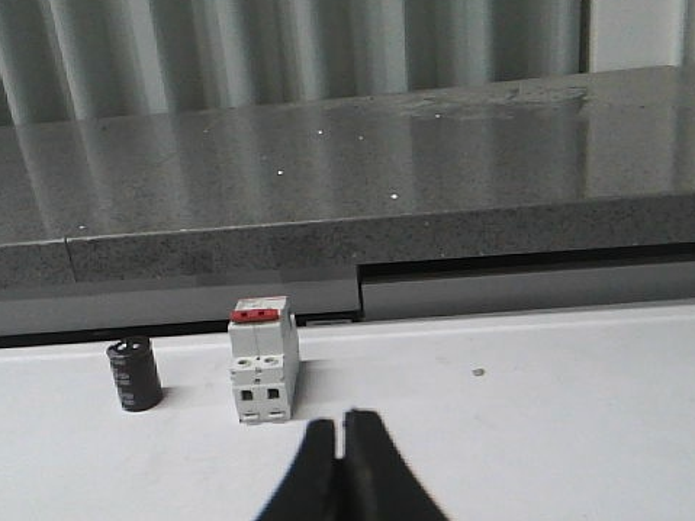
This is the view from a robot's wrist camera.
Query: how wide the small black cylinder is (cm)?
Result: About 2.8 cm
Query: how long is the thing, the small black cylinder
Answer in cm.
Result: About 5.2 cm
